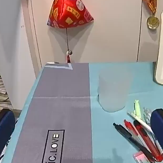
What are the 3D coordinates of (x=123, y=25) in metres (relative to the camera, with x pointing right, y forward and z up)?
(0.198, 0.709, 0.262)

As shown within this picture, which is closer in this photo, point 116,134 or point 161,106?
point 116,134

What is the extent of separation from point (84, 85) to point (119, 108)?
13.9 centimetres

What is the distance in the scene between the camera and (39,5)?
68.2 cm

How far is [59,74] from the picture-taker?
550mm

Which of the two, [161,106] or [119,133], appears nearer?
[119,133]

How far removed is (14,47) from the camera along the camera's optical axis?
0.757m

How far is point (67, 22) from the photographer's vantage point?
23.07 inches

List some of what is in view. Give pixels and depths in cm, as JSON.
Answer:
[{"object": "cloth", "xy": [62, 102], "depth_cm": 43.8}]

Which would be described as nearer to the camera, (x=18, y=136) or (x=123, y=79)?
(x=18, y=136)

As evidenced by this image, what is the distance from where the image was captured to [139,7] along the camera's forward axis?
2.134 ft

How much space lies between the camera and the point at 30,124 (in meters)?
0.376

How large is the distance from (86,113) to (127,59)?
507mm

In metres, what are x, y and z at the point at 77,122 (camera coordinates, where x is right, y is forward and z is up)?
(-0.009, 0.383, -0.099)

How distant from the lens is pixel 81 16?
621 millimetres

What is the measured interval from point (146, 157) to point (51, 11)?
1.999 ft

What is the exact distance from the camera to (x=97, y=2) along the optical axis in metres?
0.657

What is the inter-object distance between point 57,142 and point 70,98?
147 millimetres
